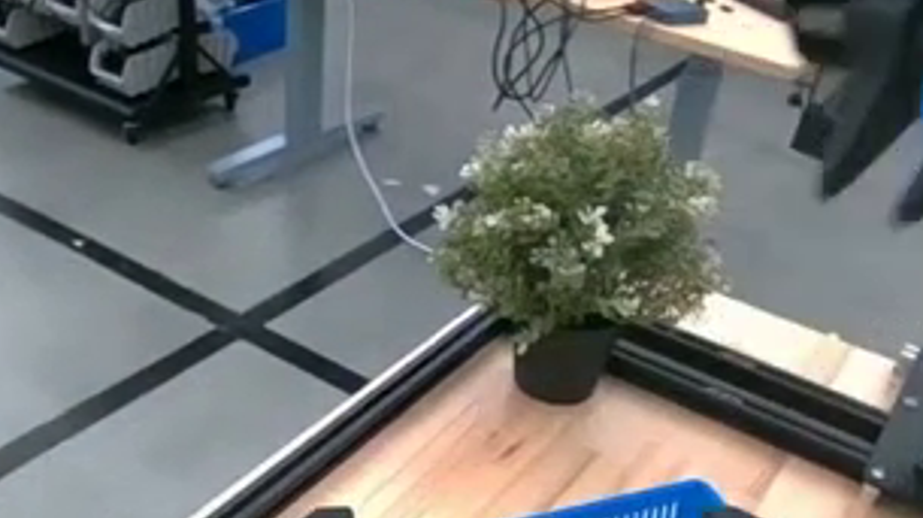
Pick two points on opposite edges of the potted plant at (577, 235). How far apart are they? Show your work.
Actual size ~ 15.9 cm
Opposite edges: (487, 307), (673, 160)
Size in pixels = sqrt((673 - 487)**2 + (307 - 160)**2) = 237 px
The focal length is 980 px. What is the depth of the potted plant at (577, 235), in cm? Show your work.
Depth = focal length * actual size / size in pixels = 980 * 15.9 / 237 = 65.7 cm
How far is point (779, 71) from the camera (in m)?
1.754
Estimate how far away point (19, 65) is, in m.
3.069
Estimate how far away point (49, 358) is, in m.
2.113
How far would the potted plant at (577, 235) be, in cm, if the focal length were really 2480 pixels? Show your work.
Depth = focal length * actual size / size in pixels = 2480 * 15.9 / 237 = 166.4 cm
